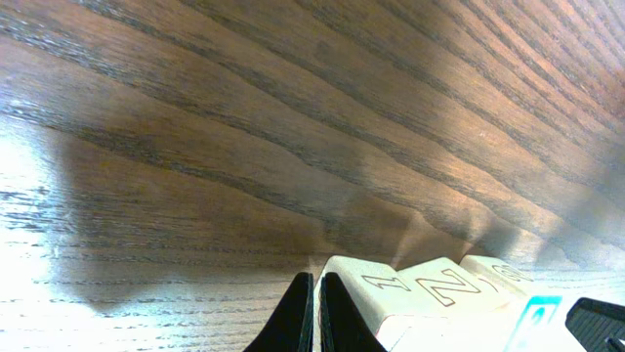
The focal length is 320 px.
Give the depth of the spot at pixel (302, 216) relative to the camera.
3.9 in
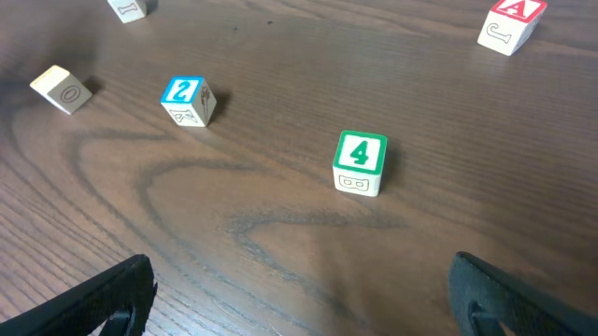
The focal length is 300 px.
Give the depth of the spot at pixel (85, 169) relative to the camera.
10.2 in
